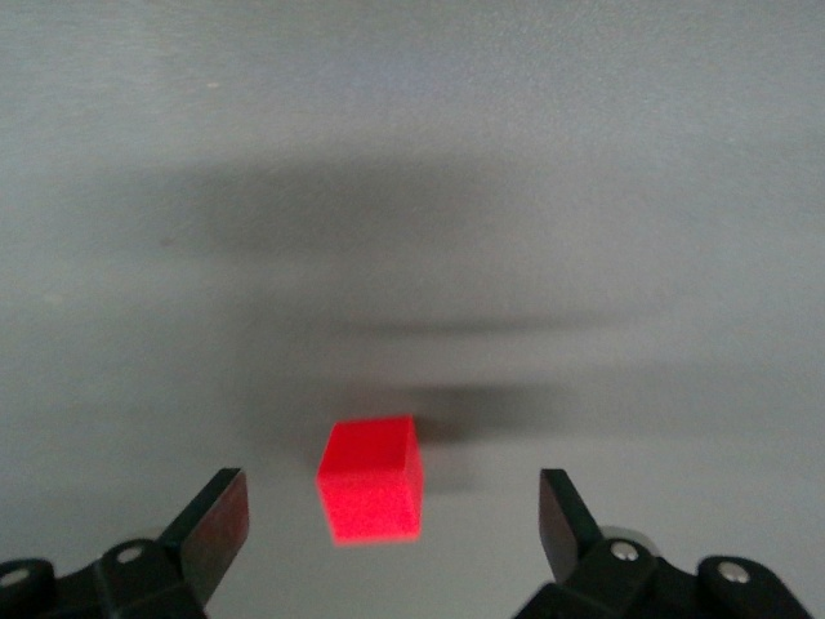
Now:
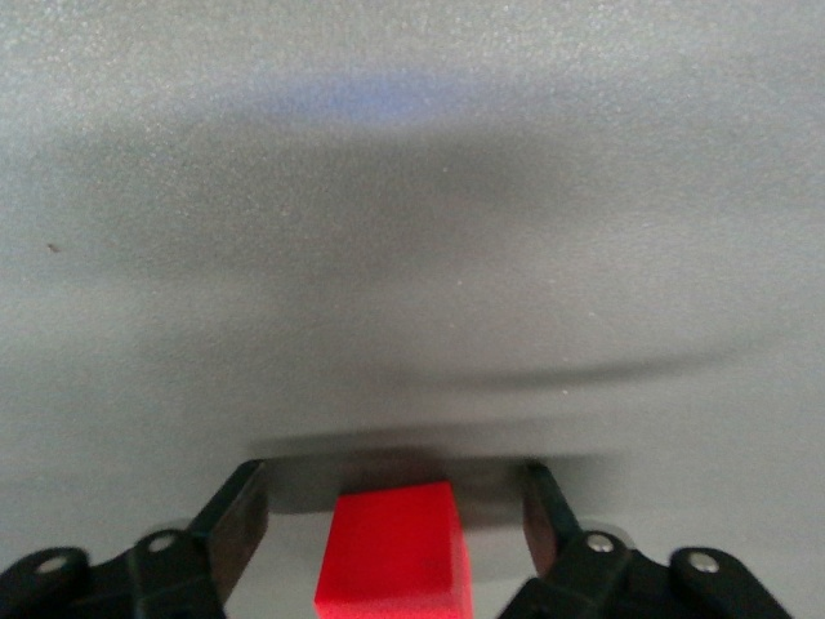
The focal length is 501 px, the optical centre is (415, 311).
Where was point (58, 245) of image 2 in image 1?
[168, 241]
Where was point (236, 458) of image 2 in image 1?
[267, 390]
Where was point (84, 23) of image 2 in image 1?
[205, 112]
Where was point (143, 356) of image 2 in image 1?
[213, 316]
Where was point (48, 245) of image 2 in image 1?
[162, 241]
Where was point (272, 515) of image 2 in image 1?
[287, 434]
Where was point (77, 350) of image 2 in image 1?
[170, 309]
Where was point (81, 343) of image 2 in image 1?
[173, 305]
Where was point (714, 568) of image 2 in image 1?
on the gripper
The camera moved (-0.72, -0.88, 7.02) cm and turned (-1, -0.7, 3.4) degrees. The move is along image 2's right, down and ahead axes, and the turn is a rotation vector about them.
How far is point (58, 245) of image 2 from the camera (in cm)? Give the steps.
In image 1: (168, 241)
Lens distortion: small
With the camera's turn undone = (168, 241) rotated by (1, 0.7, -3.4) degrees = (171, 247)
Disparity in x = 171 - 58 = 113 px
Pixels from centre = 171 - 415 = -244 px
Depth = (focal length * move right - pixels from centre * move ahead) / disparity = (501 * (-0.72) - (-244) * 7.02) / 113 = (-360.72 - (-1712.88)) / 113 = 1352.16 / 113 = 12.0 cm
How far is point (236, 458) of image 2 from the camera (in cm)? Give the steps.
In image 1: (267, 390)
Lens distortion: small
With the camera's turn undone = (267, 390) rotated by (1, 0.7, -3.4) degrees = (279, 389)
Disparity in y = 389 - 458 = -69 px
Pixels from centre = 389 - 311 = 78 px
Depth = (focal length * move down - pixels from centre * move ahead) / disparity = (501 * (-0.88) - 78 * 7.02) / (-69) = (-440.88 - 547.56) / (-69) = -988.44 / (-69) = 14.3 cm
